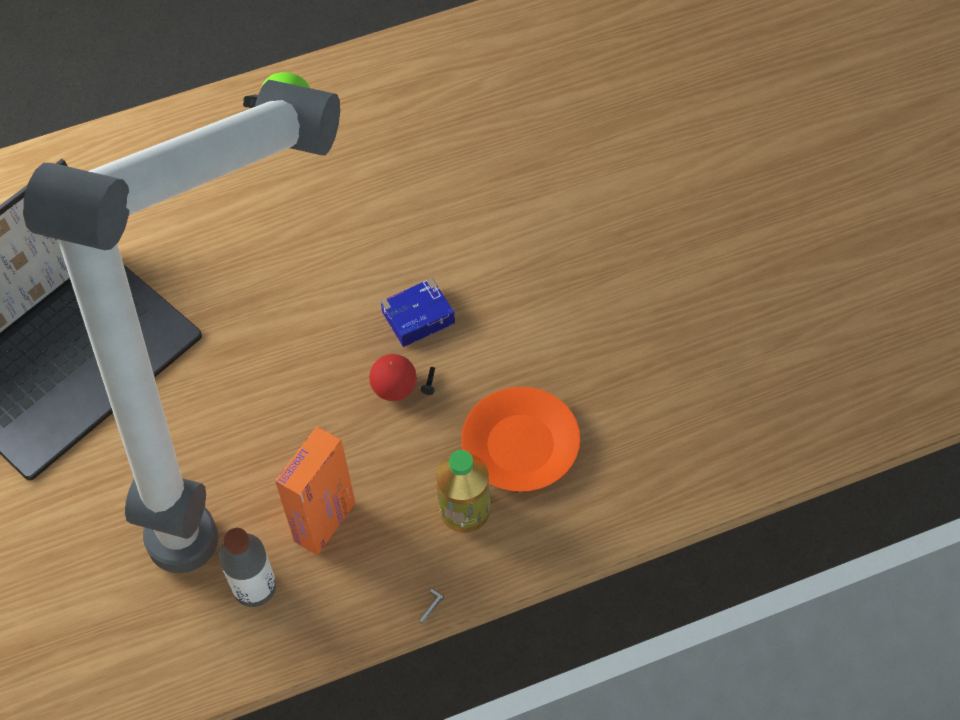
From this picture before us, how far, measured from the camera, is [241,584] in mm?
1980

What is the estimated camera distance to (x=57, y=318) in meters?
2.27

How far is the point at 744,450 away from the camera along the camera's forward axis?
2141 millimetres

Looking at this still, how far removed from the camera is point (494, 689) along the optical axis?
2.62m

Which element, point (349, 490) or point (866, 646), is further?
point (349, 490)

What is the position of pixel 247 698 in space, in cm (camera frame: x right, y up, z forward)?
(-29.2, -42.5, 198.0)

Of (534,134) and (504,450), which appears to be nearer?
(504,450)

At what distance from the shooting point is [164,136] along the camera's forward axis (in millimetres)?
2454

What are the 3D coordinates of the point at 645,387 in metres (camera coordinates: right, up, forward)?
(0.231, -0.038, 2.196)

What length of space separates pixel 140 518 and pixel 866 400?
990mm

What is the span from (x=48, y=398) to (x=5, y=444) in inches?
3.43

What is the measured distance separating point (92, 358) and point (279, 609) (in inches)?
18.73

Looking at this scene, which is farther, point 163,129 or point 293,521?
point 163,129

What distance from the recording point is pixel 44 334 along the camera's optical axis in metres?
2.25

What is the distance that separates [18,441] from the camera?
2167mm

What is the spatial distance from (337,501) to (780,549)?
994 millimetres

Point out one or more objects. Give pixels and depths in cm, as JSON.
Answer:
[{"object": "laptop", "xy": [59, 347], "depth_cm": 224.3}, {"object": "hex key", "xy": [432, 605], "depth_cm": 203.1}]

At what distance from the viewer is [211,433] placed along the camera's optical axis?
217.8 centimetres
